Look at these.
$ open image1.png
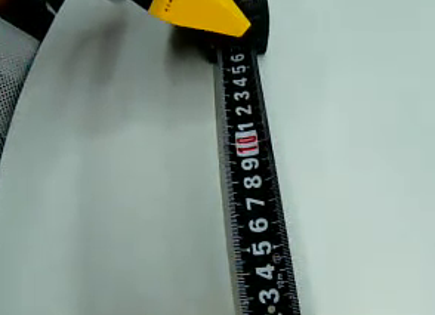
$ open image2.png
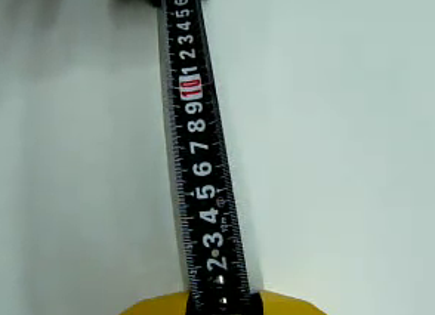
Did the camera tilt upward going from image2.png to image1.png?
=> Yes.
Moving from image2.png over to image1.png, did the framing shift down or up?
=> Up.
